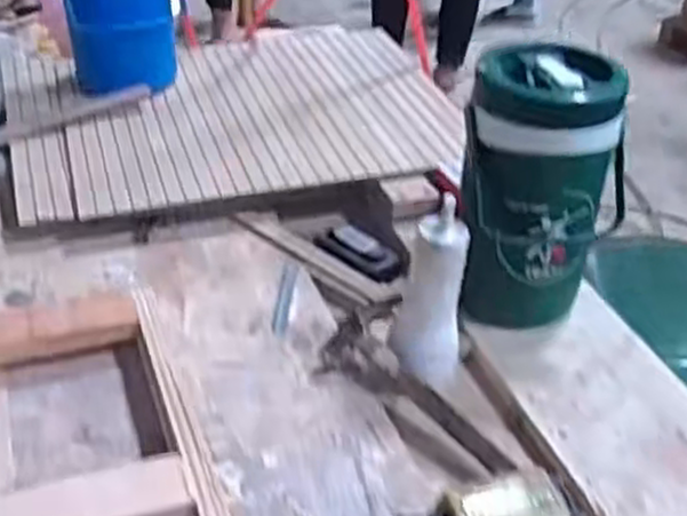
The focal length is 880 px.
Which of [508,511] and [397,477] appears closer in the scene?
[508,511]

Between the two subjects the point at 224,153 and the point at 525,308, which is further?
the point at 224,153

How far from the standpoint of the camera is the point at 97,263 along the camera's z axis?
961 mm

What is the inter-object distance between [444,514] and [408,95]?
0.722m

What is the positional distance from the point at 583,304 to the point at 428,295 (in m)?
0.234

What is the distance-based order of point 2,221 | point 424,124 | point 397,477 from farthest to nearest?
point 424,124 → point 2,221 → point 397,477

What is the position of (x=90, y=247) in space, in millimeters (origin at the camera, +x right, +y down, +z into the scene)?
(-280, -10, 979)

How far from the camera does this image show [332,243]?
3.266 ft

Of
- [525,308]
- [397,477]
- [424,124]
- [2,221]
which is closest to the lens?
[397,477]

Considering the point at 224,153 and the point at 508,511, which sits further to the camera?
the point at 224,153

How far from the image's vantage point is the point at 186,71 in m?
1.278

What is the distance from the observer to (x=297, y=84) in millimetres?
1259

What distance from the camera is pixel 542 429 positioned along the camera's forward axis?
0.768 meters

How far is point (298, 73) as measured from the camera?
1286mm

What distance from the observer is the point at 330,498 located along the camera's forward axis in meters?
0.699

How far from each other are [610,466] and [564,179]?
253 mm

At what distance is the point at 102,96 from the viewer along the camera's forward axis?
1.200 meters

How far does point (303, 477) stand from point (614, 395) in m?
0.304

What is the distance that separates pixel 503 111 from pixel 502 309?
200 millimetres

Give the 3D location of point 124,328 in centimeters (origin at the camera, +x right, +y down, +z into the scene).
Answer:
(-21.0, 6.9, 83.9)

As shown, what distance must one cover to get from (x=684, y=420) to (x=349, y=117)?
22.92 inches

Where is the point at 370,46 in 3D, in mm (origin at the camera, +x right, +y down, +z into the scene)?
(42, -324, 1389)

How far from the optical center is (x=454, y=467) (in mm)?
741
